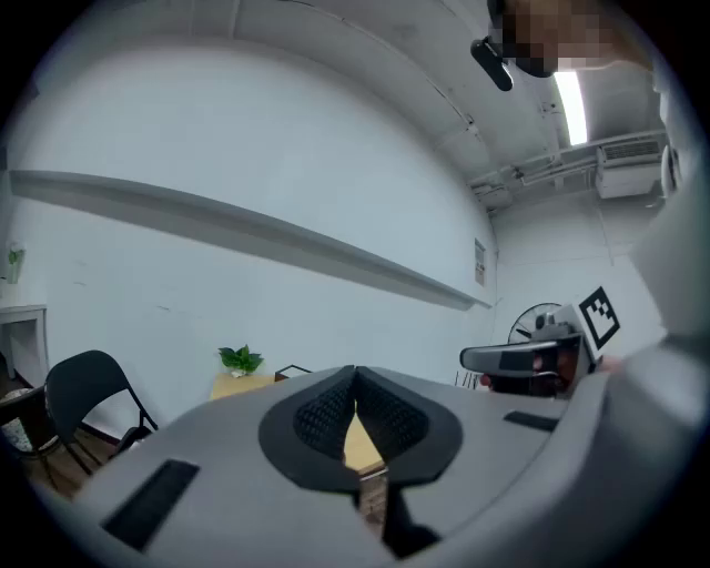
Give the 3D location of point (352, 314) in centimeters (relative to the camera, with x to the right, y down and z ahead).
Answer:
(-1.4, 19.9, 106.1)

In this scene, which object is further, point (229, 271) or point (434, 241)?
point (434, 241)

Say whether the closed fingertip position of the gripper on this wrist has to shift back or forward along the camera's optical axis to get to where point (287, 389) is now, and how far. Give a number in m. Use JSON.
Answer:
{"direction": "back", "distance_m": 0.036}

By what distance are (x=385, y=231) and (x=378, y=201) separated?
208mm

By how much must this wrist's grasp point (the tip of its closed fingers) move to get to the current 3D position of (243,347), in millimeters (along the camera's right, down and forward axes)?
(-550, 262, 594)

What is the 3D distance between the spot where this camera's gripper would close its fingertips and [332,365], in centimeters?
97.7

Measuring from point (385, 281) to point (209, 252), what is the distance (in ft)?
3.631

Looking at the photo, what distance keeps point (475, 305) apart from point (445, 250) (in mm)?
1311

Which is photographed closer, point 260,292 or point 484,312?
point 260,292

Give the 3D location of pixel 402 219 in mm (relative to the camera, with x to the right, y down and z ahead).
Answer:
(342, -463, 1130)

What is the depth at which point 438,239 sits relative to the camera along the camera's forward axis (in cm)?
137.3

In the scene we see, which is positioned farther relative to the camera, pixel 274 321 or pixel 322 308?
pixel 322 308

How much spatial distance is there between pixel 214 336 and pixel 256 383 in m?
0.304

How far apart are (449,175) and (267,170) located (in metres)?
2.084

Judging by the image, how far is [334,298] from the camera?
1.004 metres

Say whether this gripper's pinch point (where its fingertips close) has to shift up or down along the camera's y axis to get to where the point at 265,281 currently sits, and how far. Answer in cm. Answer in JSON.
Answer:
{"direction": "up", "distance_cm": 6.6}

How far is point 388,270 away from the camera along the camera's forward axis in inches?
49.29

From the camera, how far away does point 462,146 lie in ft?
5.137

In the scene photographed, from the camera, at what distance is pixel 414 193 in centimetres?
124.6

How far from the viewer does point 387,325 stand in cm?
121.6

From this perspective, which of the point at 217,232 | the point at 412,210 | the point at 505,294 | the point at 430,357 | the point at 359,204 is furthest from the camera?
the point at 505,294

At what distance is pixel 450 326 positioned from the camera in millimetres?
1713

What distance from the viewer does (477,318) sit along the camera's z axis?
207.9cm

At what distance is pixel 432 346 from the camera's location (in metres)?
1.506

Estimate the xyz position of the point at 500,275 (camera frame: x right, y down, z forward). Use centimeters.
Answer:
(238.8, -12.9, 221.9)

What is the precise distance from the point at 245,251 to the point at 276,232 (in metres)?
0.194

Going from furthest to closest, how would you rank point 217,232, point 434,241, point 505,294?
point 505,294, point 434,241, point 217,232
